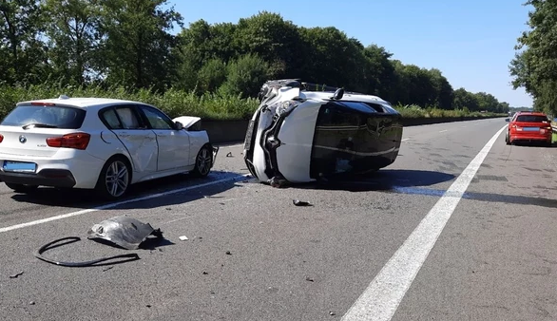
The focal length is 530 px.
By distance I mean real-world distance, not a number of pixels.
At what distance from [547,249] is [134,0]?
46131mm

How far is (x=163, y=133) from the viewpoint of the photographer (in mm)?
9269

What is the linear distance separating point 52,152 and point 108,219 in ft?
6.30

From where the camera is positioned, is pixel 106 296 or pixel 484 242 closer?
pixel 106 296

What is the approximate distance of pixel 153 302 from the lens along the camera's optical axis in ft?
13.3

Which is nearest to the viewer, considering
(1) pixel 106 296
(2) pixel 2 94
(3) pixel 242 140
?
(1) pixel 106 296

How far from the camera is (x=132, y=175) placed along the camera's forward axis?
27.7 ft

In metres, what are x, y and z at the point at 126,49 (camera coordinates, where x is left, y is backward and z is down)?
(13.27, -46.77, -9.69)

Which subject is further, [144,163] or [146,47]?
[146,47]

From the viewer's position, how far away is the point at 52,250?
17.4 ft

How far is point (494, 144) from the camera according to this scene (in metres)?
25.3

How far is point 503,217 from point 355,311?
461 centimetres

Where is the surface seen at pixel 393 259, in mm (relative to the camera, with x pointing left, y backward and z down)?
(-1171, -5391, 1007)

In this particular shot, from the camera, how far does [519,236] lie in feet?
21.7

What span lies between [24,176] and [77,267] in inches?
122

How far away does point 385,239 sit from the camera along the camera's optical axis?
6.21 meters

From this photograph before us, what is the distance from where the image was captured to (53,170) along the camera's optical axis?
724 cm

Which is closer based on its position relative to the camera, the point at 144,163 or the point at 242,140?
the point at 144,163

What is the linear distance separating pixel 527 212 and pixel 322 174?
3.51 m

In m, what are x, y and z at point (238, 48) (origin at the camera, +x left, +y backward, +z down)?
(5.74, -75.95, -15.89)

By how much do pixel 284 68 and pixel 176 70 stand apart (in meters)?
25.5

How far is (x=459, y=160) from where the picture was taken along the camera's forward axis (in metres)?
16.2

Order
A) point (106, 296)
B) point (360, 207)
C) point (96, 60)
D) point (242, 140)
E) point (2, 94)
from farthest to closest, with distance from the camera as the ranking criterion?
point (96, 60) > point (242, 140) > point (2, 94) > point (360, 207) > point (106, 296)
